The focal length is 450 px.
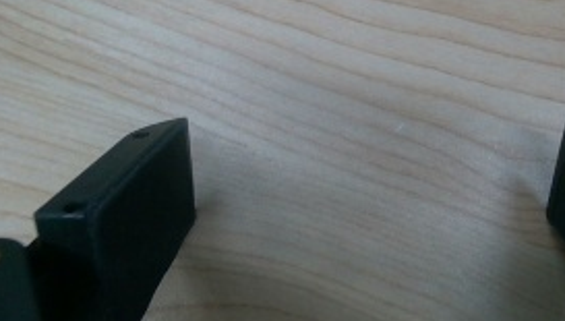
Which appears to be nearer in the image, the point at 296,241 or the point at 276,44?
the point at 296,241

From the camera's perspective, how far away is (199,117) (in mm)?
116

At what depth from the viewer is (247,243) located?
10.3 centimetres

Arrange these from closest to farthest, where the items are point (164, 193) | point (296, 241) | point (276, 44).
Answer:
point (164, 193) → point (296, 241) → point (276, 44)

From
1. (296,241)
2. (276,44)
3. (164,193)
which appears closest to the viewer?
(164,193)

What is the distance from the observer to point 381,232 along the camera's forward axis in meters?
0.10

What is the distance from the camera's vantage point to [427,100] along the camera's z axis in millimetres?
112

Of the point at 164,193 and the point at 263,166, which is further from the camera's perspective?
the point at 263,166

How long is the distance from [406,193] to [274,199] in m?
0.03

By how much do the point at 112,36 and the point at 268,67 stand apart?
46mm

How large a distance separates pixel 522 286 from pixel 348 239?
38 millimetres

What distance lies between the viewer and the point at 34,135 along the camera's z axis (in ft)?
0.39

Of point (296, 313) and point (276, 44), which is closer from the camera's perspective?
point (296, 313)

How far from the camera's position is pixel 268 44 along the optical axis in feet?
0.41

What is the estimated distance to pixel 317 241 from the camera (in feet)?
0.33

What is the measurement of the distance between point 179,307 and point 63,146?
0.05 metres

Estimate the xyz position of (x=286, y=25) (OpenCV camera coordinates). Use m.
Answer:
(0.001, -0.038, 0.125)

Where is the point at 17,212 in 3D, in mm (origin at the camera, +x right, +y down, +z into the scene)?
(-61, 12, 111)

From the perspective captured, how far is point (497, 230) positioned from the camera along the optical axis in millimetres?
98

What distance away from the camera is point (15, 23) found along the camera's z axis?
134 millimetres

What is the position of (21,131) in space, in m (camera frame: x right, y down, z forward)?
(-0.065, -0.008, 0.120)

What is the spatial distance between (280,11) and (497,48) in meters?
0.06

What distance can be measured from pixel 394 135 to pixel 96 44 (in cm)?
8.6
